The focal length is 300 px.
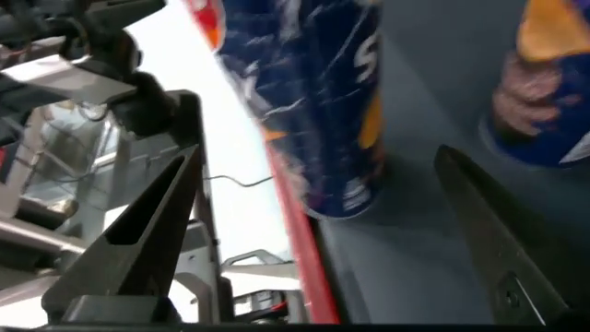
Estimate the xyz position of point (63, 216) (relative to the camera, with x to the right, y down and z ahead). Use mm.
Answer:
(-1192, 265, 1548)

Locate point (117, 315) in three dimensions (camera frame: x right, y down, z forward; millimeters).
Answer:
(-36, 30, 60)

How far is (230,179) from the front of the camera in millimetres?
1492

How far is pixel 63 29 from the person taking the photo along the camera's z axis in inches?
13.55

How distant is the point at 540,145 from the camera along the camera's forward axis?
174mm

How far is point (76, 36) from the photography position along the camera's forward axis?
0.359m

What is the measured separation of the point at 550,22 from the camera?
0.141m

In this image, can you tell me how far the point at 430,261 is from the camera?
0.189 meters

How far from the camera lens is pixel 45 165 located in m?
1.767

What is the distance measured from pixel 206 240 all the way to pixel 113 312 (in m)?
0.364

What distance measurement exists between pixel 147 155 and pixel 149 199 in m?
0.424

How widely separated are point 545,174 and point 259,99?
0.198 meters

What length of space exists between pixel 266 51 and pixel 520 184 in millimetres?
194

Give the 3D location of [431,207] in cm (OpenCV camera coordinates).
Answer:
(9.4, 2.9, 20.5)

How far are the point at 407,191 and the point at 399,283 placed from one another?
0.211 ft

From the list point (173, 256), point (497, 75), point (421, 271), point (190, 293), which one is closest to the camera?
point (173, 256)

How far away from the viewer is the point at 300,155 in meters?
0.155

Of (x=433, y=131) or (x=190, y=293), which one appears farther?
(x=190, y=293)

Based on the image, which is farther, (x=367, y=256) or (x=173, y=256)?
(x=367, y=256)

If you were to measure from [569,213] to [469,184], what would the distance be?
0.140m

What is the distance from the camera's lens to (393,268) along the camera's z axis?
0.630 feet

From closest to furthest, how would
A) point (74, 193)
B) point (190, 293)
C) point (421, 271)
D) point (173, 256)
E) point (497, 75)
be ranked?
point (173, 256), point (421, 271), point (497, 75), point (190, 293), point (74, 193)

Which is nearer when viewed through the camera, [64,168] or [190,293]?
[190,293]
